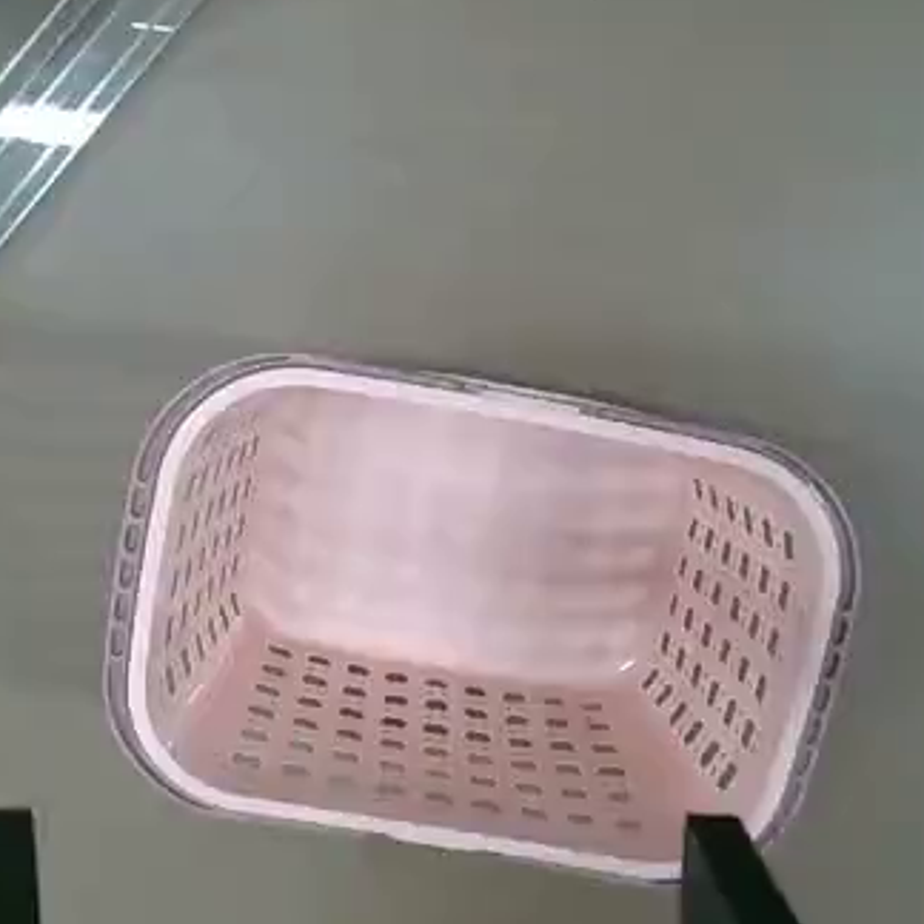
The real width of the pink basket is roughly 200mm.
Lengthwise, the pink basket comes in at around 299mm.
The estimated depth of the pink basket from the camera is 627mm.
